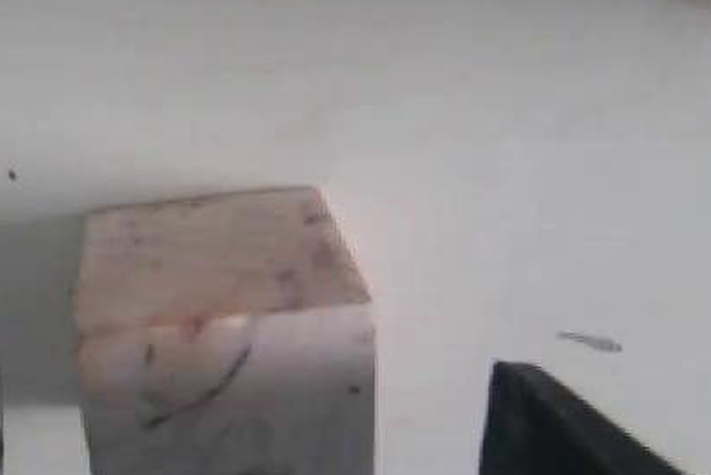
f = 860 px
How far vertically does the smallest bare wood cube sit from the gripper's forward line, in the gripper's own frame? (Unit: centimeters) Offset is 1.8 cm up.
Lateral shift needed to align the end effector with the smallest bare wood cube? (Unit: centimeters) My estimate is 0.4 cm to the left.
